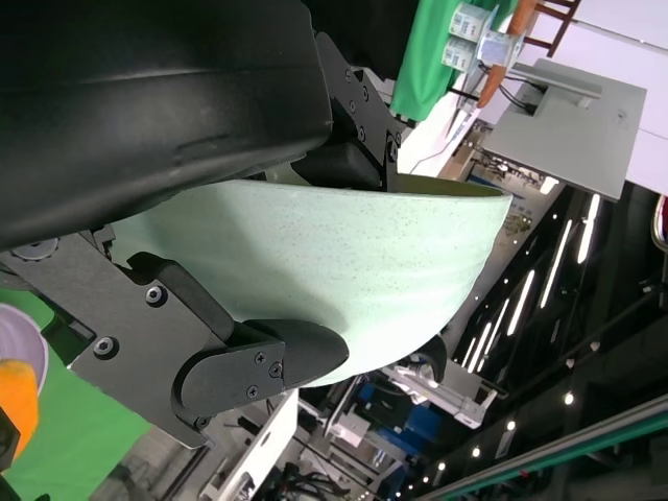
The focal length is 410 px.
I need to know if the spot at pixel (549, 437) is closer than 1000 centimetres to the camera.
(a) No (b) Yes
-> b
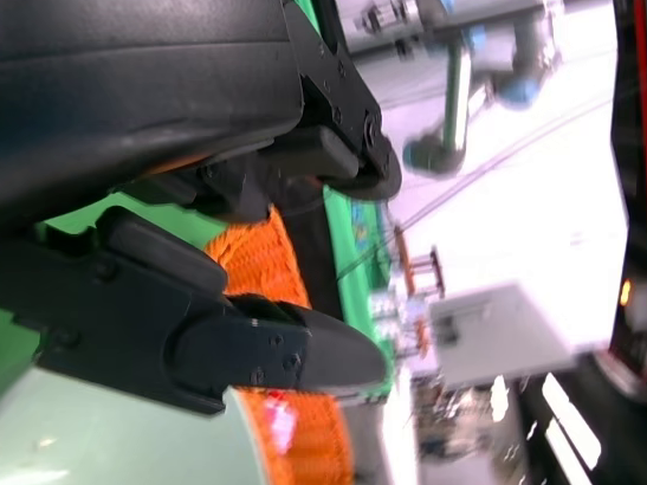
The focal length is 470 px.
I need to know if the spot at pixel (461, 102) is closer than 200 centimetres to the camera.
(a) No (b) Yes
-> b
